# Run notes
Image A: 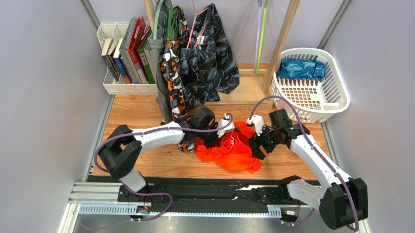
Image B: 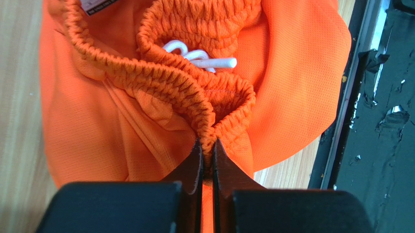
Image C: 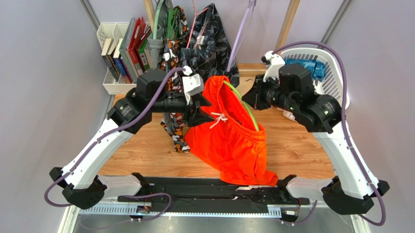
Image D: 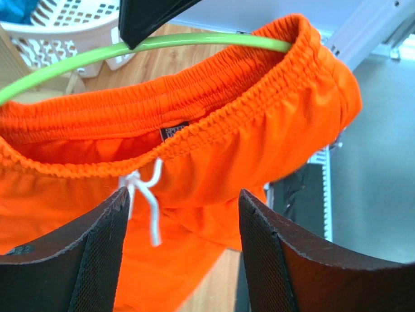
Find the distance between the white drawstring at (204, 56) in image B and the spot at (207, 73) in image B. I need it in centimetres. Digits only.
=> 1.7
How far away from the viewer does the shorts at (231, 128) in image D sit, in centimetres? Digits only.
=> 24.7
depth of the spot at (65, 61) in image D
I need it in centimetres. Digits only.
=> 19.0
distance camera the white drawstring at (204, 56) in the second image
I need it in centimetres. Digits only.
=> 16.5
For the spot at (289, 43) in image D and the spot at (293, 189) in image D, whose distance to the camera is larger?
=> spot at (293, 189) in image D
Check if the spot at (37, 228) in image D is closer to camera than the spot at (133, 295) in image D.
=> Yes.
